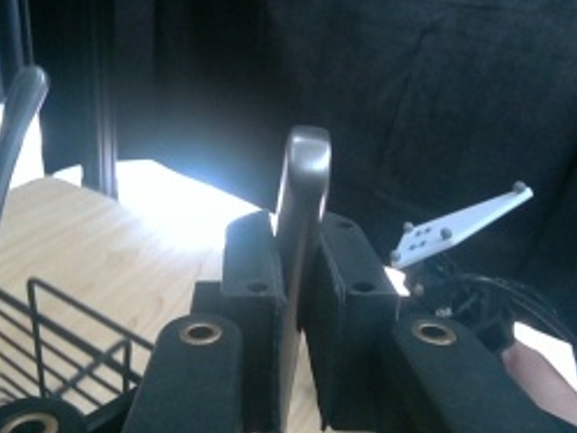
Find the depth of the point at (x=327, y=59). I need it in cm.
120.0 centimeters or so.
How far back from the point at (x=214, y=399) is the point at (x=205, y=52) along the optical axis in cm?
The gap is 129.9 centimeters.
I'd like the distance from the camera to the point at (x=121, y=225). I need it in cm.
Maybe 51.7 centimeters.
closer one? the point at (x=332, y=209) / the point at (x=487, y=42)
The point at (x=487, y=42) is closest.
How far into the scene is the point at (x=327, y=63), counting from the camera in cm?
120.4 centimeters or so.
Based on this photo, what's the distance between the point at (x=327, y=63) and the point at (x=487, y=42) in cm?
My estimate is 34.1 centimeters.
